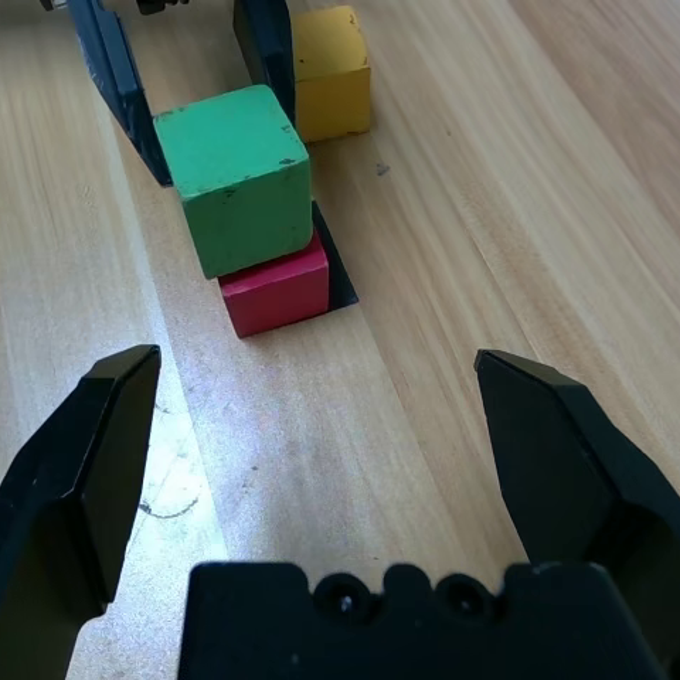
- To grasp the matte green cube, what opening width is needed?
a) 0.039m
b) 0.027m
c) 0.058m
- a) 0.039m
- How much does the matte green cube measure along its longest side?
a) 0.027m
b) 0.055m
- b) 0.055m
- Of the two, the red block at (284,291) and the matte green cube, which is closest to the camera?
a) the red block
b) the matte green cube
- b) the matte green cube
